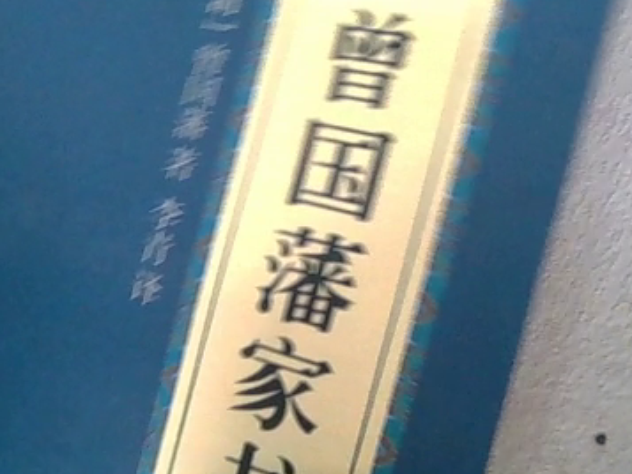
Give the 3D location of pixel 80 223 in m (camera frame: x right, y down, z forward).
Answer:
(-0.039, -0.002, 0.113)

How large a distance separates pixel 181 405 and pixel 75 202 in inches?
1.53

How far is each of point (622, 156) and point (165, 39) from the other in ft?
0.232

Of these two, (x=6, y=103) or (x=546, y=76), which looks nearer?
(x=546, y=76)

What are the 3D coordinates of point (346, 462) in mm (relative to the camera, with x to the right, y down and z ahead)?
(4, 31, 95)

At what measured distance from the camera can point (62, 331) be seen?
0.111m

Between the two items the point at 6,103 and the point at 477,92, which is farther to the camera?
the point at 6,103

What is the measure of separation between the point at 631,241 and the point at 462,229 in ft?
0.069

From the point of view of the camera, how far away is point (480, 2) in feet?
0.327

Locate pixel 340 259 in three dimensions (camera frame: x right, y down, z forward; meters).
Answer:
(0.003, 0.003, 0.099)

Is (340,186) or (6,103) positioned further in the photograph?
(6,103)

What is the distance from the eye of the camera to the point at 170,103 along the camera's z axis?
11.2 centimetres

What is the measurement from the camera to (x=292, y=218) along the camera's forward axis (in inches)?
4.02

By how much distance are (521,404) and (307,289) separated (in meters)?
0.033

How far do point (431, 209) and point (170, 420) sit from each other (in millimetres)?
49

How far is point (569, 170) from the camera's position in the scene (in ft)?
0.315

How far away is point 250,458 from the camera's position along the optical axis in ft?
0.322

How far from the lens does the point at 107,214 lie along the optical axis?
0.112 metres

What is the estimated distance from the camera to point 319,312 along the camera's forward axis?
9.9 cm

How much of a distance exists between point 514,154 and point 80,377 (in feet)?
0.241

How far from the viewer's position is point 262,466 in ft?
0.320
